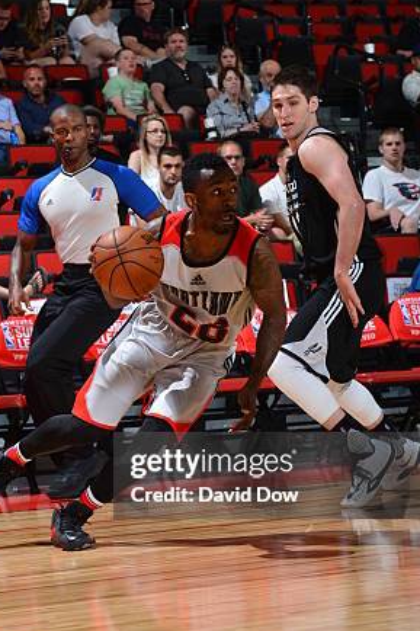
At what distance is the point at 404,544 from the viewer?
5394 millimetres

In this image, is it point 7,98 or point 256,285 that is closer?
point 256,285

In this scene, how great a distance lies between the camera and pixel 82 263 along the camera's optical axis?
244 inches

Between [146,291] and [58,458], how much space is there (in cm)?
156

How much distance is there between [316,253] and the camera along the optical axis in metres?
6.19

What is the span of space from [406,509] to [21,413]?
94.0 inches

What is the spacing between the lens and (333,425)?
624 centimetres

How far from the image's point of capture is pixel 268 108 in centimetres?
1278

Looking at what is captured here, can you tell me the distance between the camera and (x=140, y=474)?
7.03m

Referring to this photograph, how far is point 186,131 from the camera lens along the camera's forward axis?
1178 centimetres

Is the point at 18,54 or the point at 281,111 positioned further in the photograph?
the point at 18,54

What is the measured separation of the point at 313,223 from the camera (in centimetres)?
613

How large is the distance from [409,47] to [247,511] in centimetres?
992

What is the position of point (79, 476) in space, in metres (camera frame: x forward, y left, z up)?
(5.56, 0.47, -0.58)

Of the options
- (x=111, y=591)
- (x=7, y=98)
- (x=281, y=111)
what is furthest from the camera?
(x=7, y=98)

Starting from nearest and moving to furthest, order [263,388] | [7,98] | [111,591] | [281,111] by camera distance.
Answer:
[111,591] → [281,111] → [263,388] → [7,98]

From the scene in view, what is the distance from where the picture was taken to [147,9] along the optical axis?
14.2 meters

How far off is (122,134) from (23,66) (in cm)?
207

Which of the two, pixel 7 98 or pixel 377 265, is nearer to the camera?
pixel 377 265

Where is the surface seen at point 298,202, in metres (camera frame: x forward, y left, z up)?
(6.15, -0.35, 0.45)

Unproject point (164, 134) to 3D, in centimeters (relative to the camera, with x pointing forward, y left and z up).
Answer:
(951, 28, 112)

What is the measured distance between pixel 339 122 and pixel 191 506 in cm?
815

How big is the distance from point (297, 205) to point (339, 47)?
872 cm
